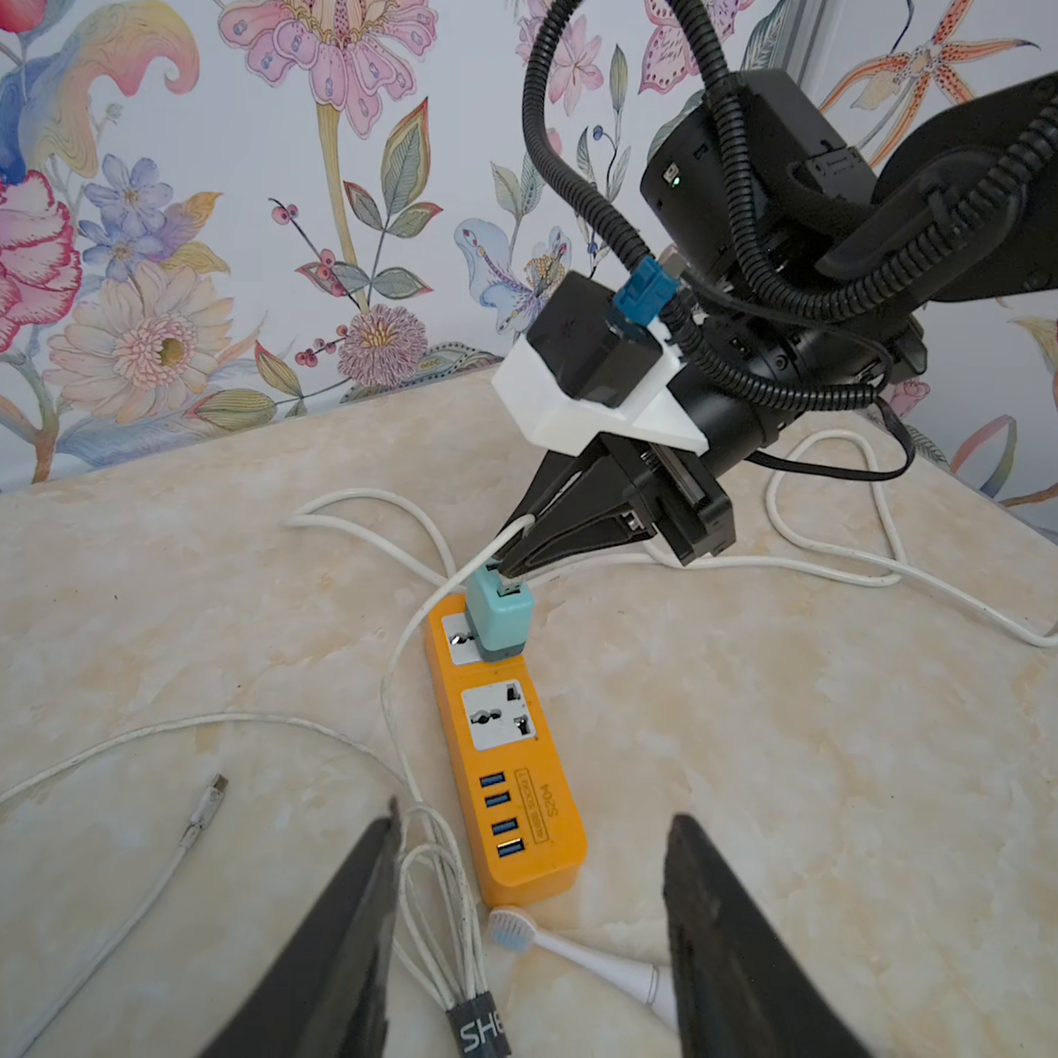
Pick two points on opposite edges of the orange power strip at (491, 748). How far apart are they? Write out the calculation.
Actual size ≈ 5.0 cm
Edges: (452, 759), (549, 734)
Size in pixels = √((549 - 452)² + (759 - 734)²) = 100 px
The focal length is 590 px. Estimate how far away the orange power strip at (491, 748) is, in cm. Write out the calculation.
Depth = focal length × actual size / size in pixels = 590 × 5.0 / 100 = 29.5 cm
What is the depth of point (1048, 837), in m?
0.333
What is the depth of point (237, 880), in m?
0.283
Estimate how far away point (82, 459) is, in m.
0.489
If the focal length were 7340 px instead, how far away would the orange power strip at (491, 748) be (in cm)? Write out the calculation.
Depth = focal length × actual size / size in pixels = 7340 × 5.0 / 100 = 367.0 cm
